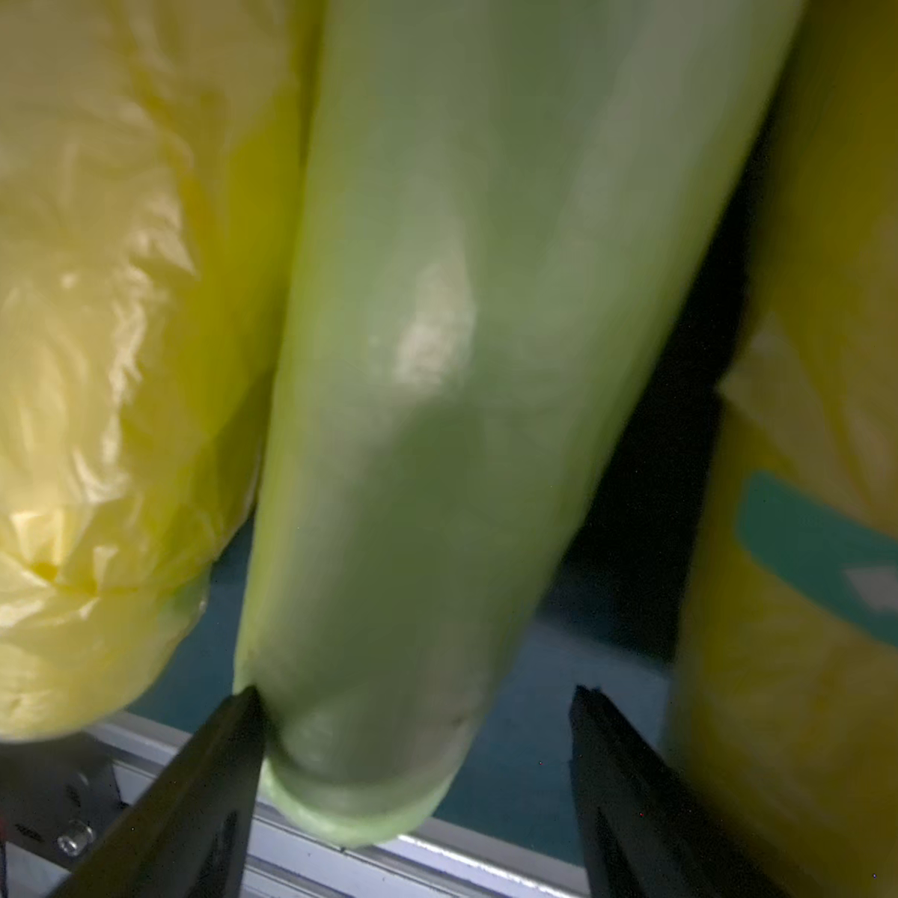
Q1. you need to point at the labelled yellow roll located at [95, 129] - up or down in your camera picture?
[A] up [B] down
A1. A

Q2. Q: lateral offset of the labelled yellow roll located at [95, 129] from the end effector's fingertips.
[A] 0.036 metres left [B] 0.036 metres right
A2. A

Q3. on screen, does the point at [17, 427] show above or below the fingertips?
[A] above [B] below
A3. A

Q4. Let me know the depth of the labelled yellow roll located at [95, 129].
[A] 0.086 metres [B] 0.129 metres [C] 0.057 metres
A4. C

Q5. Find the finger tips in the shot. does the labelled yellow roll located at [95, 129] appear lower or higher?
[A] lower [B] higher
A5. B

